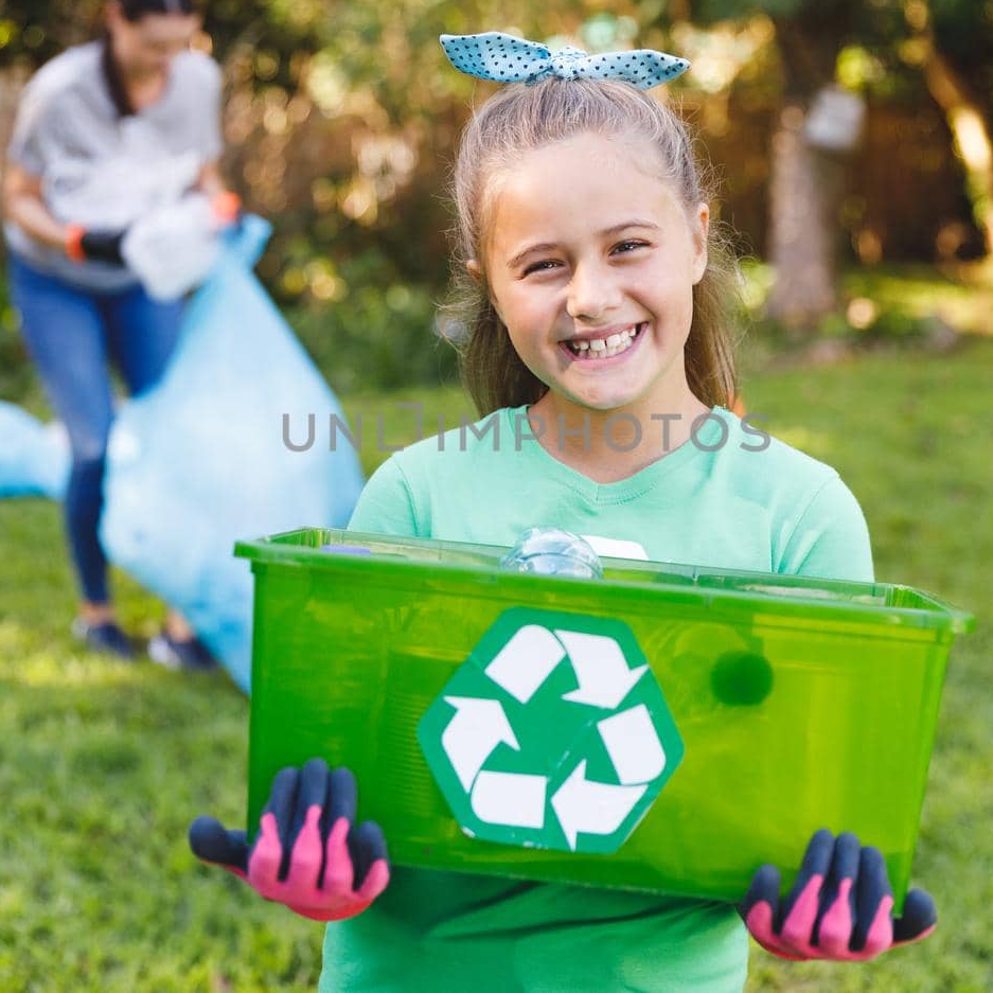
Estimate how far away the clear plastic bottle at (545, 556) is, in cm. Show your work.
Edges: (501, 561), (603, 571)
Real size ≈ 7.8 cm
Size in the image = √((603 - 501)² + (571 - 561)²) = 102 px
Focal length ≈ 1490 px
Distance = focal length · real size / size in the image = 1490 · 7.8 / 102 = 113.9 cm
